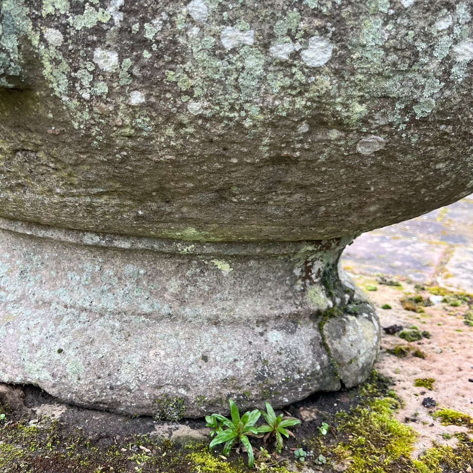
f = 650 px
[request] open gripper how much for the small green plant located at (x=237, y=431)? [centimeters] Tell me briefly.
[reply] About 5.8 centimetres.
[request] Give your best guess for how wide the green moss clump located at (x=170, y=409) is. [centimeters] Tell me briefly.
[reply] Looks like 3.0 centimetres.
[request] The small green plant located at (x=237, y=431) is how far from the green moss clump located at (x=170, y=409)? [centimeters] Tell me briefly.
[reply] About 8.5 centimetres, straight-line.
